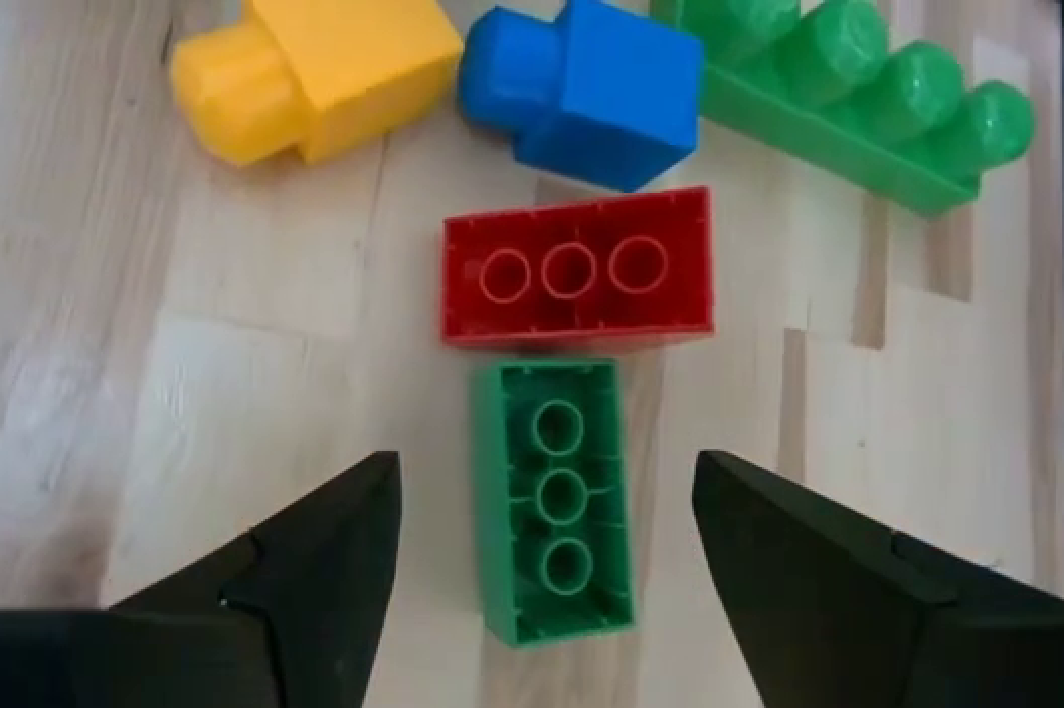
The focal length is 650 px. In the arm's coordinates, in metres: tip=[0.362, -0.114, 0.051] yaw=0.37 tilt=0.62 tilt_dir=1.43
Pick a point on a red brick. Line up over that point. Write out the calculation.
Red brick: at (580, 266)
Spot straight below the gripper: (476, 483)
Gap right in the picture ≈ 0.021 m
Gap up in the picture ≈ 0.051 m
Picture right, in the arm's axes = (cos(yaw), sin(yaw)) = (cos(0.37), sin(0.37)) = (0.932, 0.362)
Picture up, in the arm's axes = (-sin(yaw), cos(yaw)) = (-0.362, 0.932)
Move = gap right × picture right + gap up × picture up = 0.021 × (0.932, 0.362) + 0.051 × (-0.362, 0.932) = (0.001, 0.055) m
New position = tip + move = (0.362, -0.114) + (0.001, 0.055) = (0.363, -0.059) m
Length of the move = √(0.001² + 0.055²) = 0.055 m
Lined up already (within 0.02 m)? 0.055 ≥ 0.02, so no
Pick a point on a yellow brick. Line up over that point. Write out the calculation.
Yellow brick: at (318, 79)
Spot straight below the gripper: (476, 483)
Gap right in the picture ≈ -0.042 m
Gap up in the picture ≈ 0.082 m
Picture right, in the arm's axes = (cos(yaw), sin(yaw)) = (cos(0.37), sin(0.37)) = (0.932, 0.362)
Picture up, in the arm's axes = (-sin(yaw), cos(yaw)) = (-0.362, 0.932)
Move = gap right × picture right + gap up × picture up = -0.042 × (0.932, 0.362) + 0.082 × (-0.362, 0.932) = (-0.069, 0.061) m
New position = tip + move = (0.362, -0.114) + (-0.069, 0.061) = (0.293, -0.053) m
Length of the move = √((-0.069)² + 0.061²) = 0.092 m
Lined up already (within 0.02 m)? 0.092 ≥ 0.02, so no
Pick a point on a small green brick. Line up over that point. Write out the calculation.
Small green brick: at (554, 525)
Spot straight below the gripper: (476, 483)
Gap right in the picture ≈ 0.019 m
Gap up in the picture ≈ -0.009 m
Picture right, in the arm's axes = (cos(yaw), sin(yaw)) = (cos(0.37), sin(0.37)) = (0.932, 0.362)
Picture up, in the arm's axes = (-sin(yaw), cos(yaw)) = (-0.362, 0.932)
Move = gap right × picture right + gap up × picture up = 0.019 × (0.932, 0.362) + (-0.009) × (-0.362, 0.932) = (0.021, -0.002) m
New position = tip + move = (0.362, -0.114) + (0.021, -0.002) = (0.383, -0.116) m
Length of the move = √(0.021² + (-0.002)²) = 0.021 m
Lined up already (within 0.02 m)? 0.021 ≥ 0.02, so no
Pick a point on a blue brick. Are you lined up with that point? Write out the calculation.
Blue brick: at (586, 87)
Spot straight below the gripper: (476, 483)
Gap right in the picture ≈ 0.020 m
Gap up in the picture ≈ 0.093 m
Picture right, in the arm's axes = (cos(yaw), sin(yaw)) = (cos(0.37), sin(0.37)) = (0.932, 0.362)
Picture up, in the arm's axes = (-sin(yaw), cos(yaw)) = (-0.362, 0.932)
Move = gap right × picture right + gap up × picture up = 0.020 × (0.932, 0.362) + 0.093 × (-0.362, 0.932) = (-0.015, 0.094) m
New position = tip + move = (0.362, -0.114) + (-0.015, 0.094) = (0.347, -0.020) m
Length of the move = √((-0.015)² + 0.094²) = 0.095 m
Lined up (within 0.02 m)? 0.095 ≥ 0.02, so no
